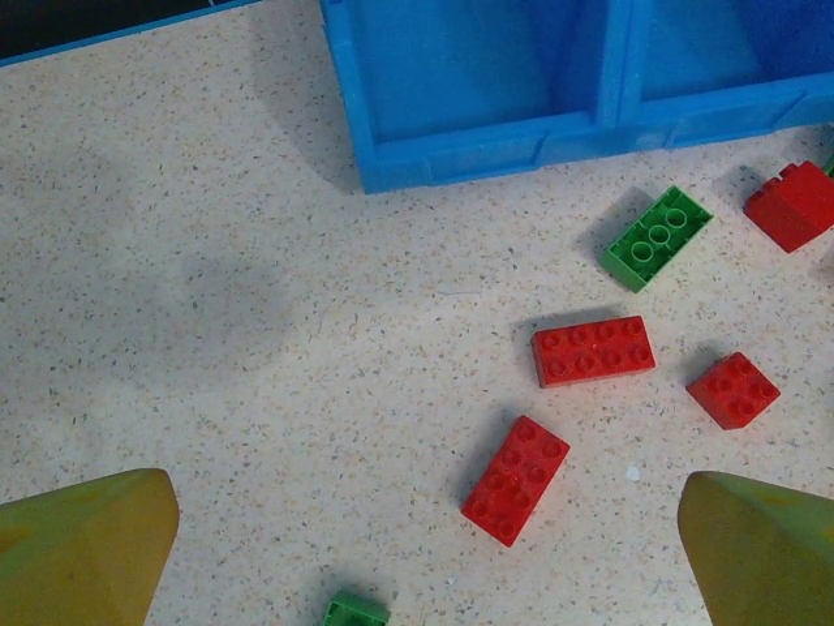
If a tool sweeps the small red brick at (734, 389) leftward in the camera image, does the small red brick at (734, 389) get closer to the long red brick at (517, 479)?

Yes

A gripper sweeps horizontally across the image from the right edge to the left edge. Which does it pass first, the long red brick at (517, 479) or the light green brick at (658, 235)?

The light green brick

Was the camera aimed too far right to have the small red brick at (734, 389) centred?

No

